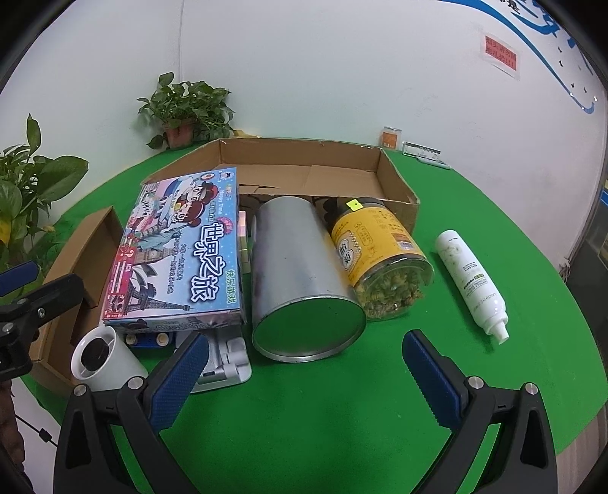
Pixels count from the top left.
point <349, 90> range from camera: 860 mm
point <486, 254> vs point <445, 292> closest: point <445, 292>
depth reading for point <421, 405>: 183 mm
range to point <395, 73>: 757 mm
closer to camera (point <323, 72> vs point <302, 390>): point <302, 390>
dist point <302, 390> to point <445, 292>: 246 mm
